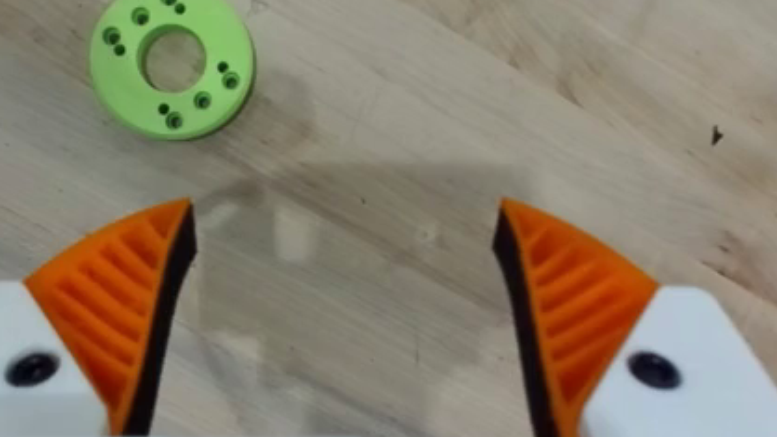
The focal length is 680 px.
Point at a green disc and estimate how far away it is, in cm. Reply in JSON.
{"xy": [164, 6], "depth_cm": 37.1}
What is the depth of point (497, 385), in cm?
40.7
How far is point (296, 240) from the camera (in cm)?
39.7
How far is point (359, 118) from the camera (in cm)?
39.9
